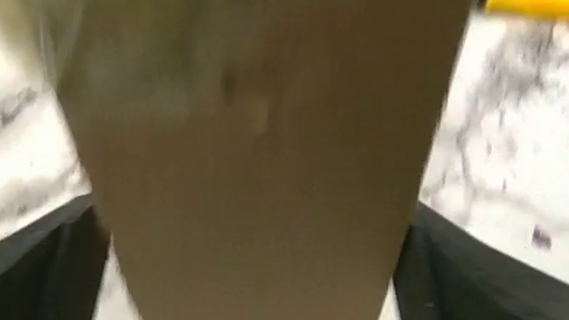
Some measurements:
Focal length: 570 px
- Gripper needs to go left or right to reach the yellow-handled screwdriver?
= right
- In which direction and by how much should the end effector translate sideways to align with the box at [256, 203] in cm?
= 0.4 right
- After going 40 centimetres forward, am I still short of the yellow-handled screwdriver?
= No
